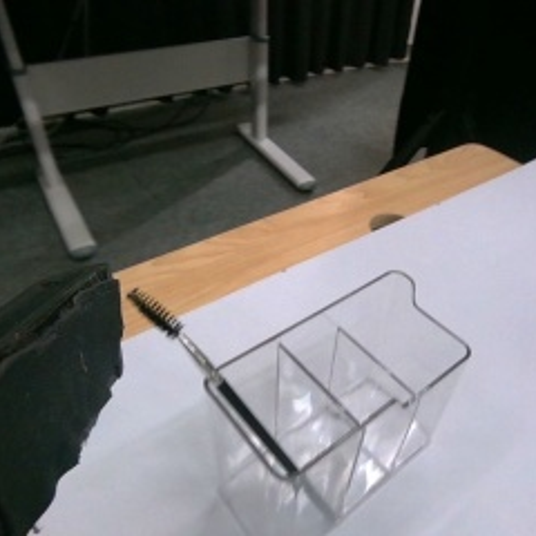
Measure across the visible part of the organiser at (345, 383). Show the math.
True size ≈ 14.7 cm
Edges: (222, 491), (431, 317)
Size in the image = √((431 - 222)² + (491 - 317)²) = 272 px
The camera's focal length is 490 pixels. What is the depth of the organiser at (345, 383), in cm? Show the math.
Depth = focal length · true size / size in the image = 490 · 14.7 / 272 = 26.5 cm
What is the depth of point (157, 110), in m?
2.099
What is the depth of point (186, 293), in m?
0.421
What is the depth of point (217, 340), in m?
0.360
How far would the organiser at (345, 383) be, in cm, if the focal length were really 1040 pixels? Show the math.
Depth = focal length · true size / size in the image = 1040 · 14.7 / 272 = 56.2 cm
